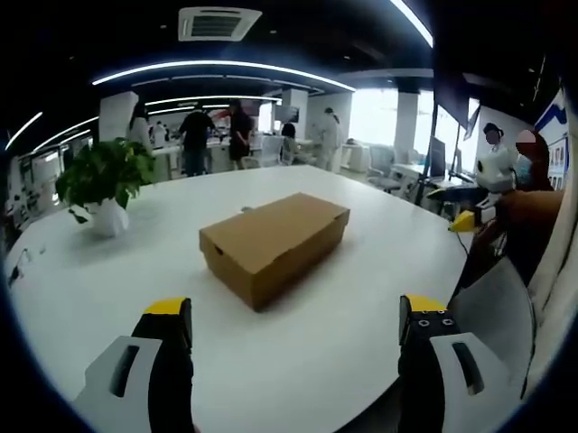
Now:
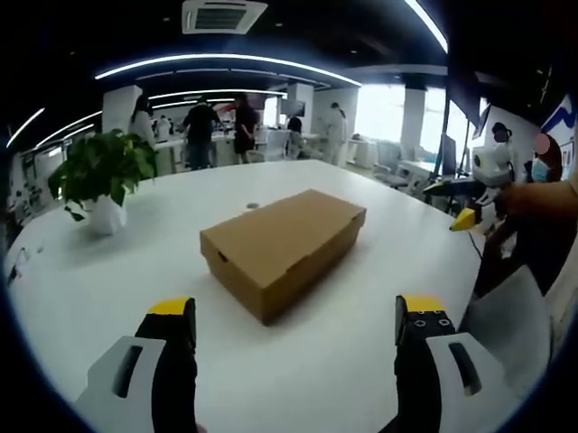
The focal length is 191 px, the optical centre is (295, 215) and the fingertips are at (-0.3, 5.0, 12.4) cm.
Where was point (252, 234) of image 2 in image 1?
[245, 231]
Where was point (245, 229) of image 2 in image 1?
[239, 228]
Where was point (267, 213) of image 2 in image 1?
[259, 214]
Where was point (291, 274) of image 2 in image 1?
[278, 264]
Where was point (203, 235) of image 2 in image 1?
[202, 233]
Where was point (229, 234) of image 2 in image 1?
[225, 231]
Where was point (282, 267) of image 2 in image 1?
[269, 257]
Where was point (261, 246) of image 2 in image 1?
[252, 241]
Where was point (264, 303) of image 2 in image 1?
[253, 289]
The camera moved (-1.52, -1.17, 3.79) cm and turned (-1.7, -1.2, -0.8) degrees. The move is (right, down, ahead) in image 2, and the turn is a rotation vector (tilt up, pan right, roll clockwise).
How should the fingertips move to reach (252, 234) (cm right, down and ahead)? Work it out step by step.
Match in image 1: (245, 231)
Lens distortion: small
Corrected for the turn = (245, 231) rotated by (1.7, 1.2, 0.8) degrees = (249, 225)
Disparity in y = 225 − 234 = -9 px, too small to triangulate
Depth ≈ 28.7 cm
Right of the camera = (x − centre x) × depth ÷ focal length = (252 − 295) × 28.7 ÷ 191 = -6.5 cm
Down from the camera = (y − centre y) × depth ÷ focal length = (234 − 215) × 28.7 ÷ 191 = 2.9 cm
From the fingertips = (right, down, depth) − fingertips = (-6.5, 2.9, 28.7) − (-0.3, 5.0, 12.4) = (-6.2, -2.1, 16.3) cm
Between the fingers? no
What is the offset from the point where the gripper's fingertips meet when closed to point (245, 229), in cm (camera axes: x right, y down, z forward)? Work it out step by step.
Match in image 1: (239, 228)
Lens distortion: small
Corrected for the turn = (239, 228) rotated by (1.7, 1.2, 0.8) degrees = (243, 222)
Disparity in y = 222 − 229 = -7 px, too small to triangulate
Depth ≈ 29.6 cm
Right of the camera ≈ -8.0 cm
Down from the camera ≈ 2.3 cm
From the fingertips = (right, down, depth) − fingertips = (-8.0, 2.3, 29.6) − (-0.3, 5.0, 12.4) = (-7.7, -2.7, 17.2) cm
Between the fingers? no
